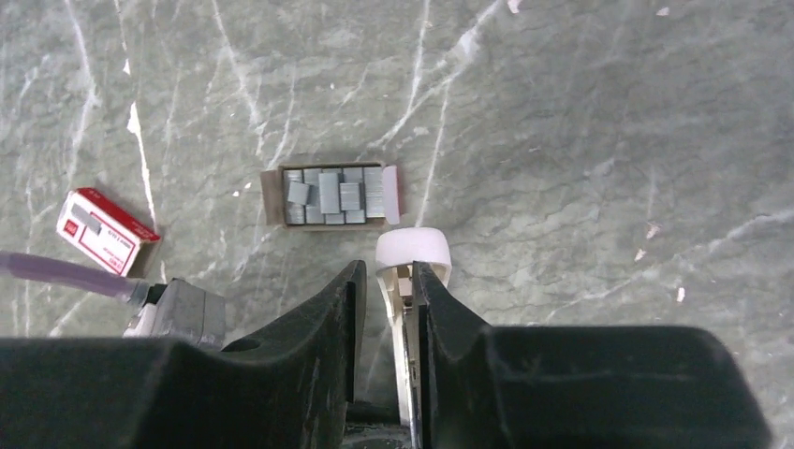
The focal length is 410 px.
How long is the red-and-white box seen at 114,238 physically? Round it. About 7 cm.
The red-and-white box seen at 114,238 less wide than 8 cm? Yes.
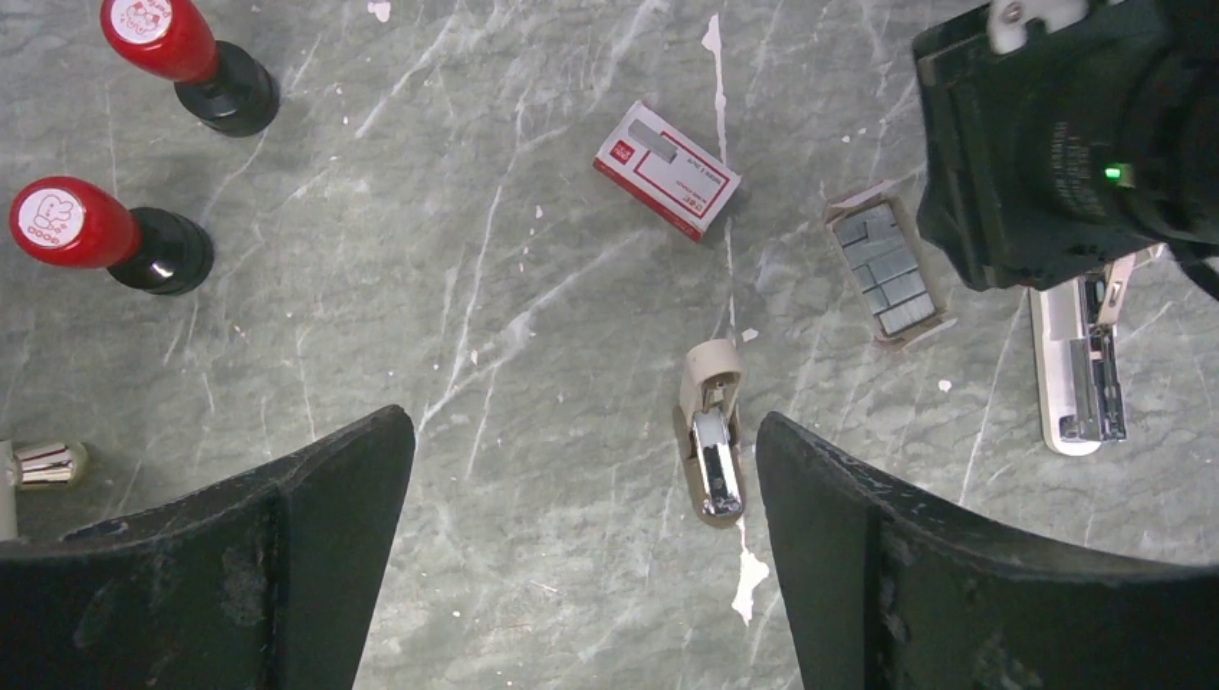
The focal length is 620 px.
How long is the box seen at 649,158 physically? Round it. About 7 cm.
The box seen at 649,158 less wide than 6 cm? Yes.
